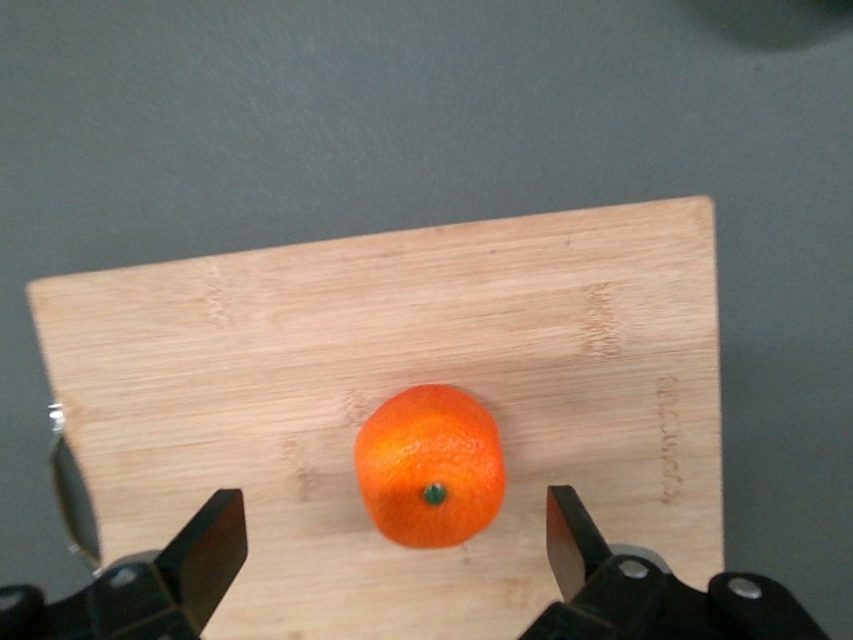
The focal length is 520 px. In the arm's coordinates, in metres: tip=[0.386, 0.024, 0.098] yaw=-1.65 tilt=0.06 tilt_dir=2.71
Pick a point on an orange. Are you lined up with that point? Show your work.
Orange: pixel (431, 474)
Spot straight below the gripper: (406, 466)
Offset right in the image ≈ 0.010 m
Offset up in the image ≈ -0.003 m
Image right, in the arm's axes = (cos(yaw), sin(yaw)) = (cos(-1.65), sin(-1.65)) = (-0.079, -0.997)
Image up, in the arm's axes = (-sin(yaw), cos(yaw)) = (0.997, -0.079)
Move = offset right × image right + offset up × image up = 0.010 × (-0.079, -0.997) + (-0.003) × (0.997, -0.079) = (-0.004, -0.010) m
New position = tip + move = (0.386, 0.024) + (-0.004, -0.010) = (0.382, 0.014) m
Length of the move = √((-0.004)² + (-0.010)²) = 0.011 m
Lined up (within 0.02 m)? 0.011 < 0.02, so yes
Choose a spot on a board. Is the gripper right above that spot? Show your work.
Board: pixel (232, 370)
Spot straight below the gripper: (406, 466)
Offset right in the image ≈ -0.088 m
Offset up in the image ≈ 0.028 m
Image right, in the arm's axes = (cos(yaw), sin(yaw)) = (cos(-1.65), sin(-1.65)) = (-0.079, -0.997)
Image up, in the arm's axes = (-sin(yaw), cos(yaw)) = (0.997, -0.079)
Move = offset right × image right + offset up × image up = -0.088 × (-0.079, -0.997) + 0.028 × (0.997, -0.079) = (0.035, 0.086) m
New position = tip + move = (0.386, 0.024) + (0.035, 0.086) = (0.421, 0.110) m
Length of the move = √(0.035² + 0.086²) = 0.093 m
Lined up (within 0.02 m)? 0.093 ≥ 0.02, so no
